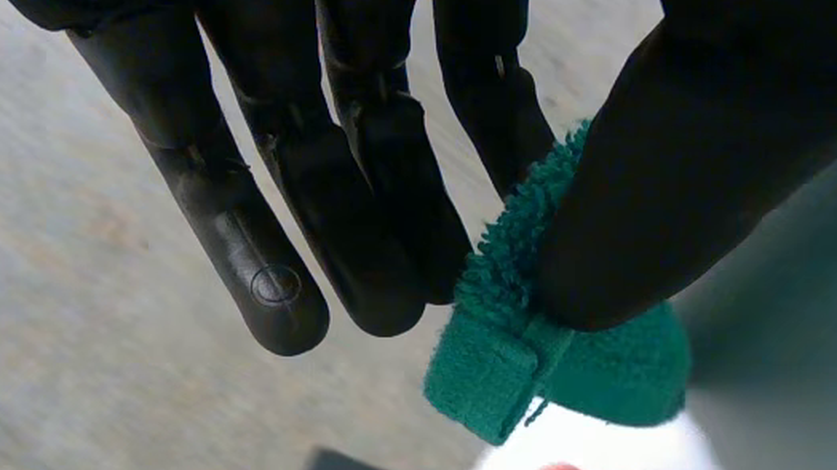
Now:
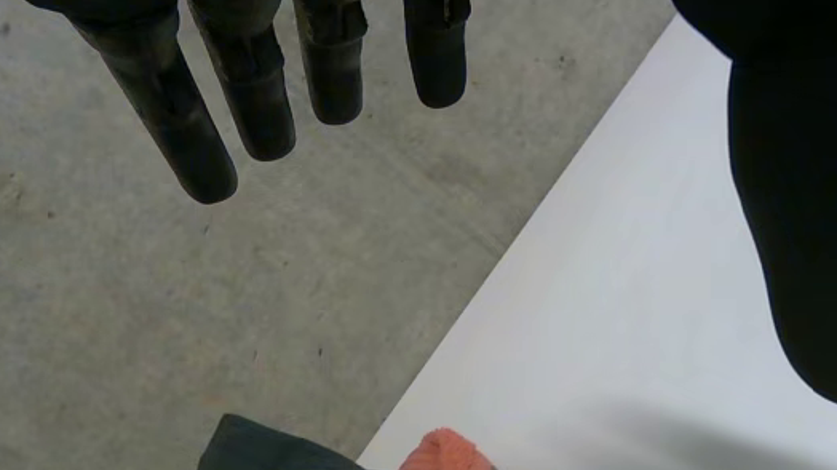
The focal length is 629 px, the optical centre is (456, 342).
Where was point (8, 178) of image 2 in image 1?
[108, 212]
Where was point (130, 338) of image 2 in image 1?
[222, 369]
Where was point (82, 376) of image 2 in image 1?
[175, 409]
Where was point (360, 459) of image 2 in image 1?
out of view
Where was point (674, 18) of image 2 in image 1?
hidden
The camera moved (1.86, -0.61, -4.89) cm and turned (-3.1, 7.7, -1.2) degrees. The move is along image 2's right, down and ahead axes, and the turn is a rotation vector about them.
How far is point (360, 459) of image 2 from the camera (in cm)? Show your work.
Match in image 1: out of view, so can't triangulate
Depth ≈ 66.8 cm
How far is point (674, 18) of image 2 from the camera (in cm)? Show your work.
Match in image 1: hidden, so can't triangulate
Depth ≈ 72.9 cm
